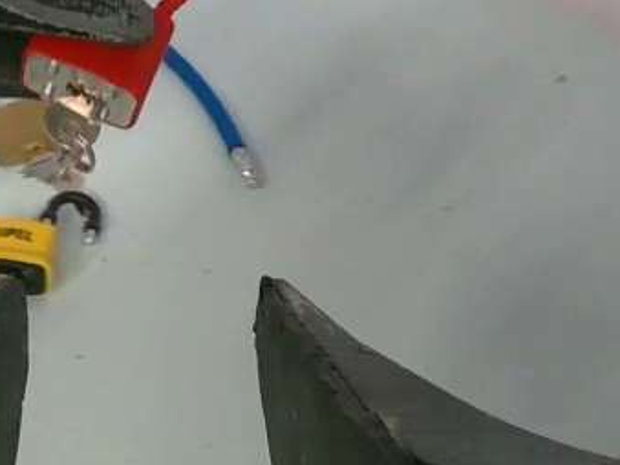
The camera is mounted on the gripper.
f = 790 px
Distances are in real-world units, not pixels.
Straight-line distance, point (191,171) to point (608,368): 258 millimetres.
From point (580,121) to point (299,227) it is 223 millimetres.
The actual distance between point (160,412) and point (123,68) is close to 238 millimetres.
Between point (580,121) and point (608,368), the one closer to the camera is point (608,368).
